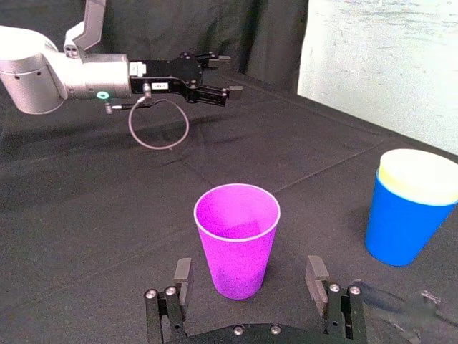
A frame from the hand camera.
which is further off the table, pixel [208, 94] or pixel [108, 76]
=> Pixel [108, 76].
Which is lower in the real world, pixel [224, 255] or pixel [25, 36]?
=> Pixel [224, 255].
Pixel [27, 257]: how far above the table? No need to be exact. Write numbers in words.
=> Zero centimetres.
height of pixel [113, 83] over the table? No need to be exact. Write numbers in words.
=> Twelve centimetres.
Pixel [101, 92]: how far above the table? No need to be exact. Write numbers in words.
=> Eleven centimetres.
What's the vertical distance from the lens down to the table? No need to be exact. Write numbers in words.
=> Twenty-two centimetres.
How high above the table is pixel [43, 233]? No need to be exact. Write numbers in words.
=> Zero centimetres.
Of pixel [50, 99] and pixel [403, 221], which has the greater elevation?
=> Pixel [50, 99].
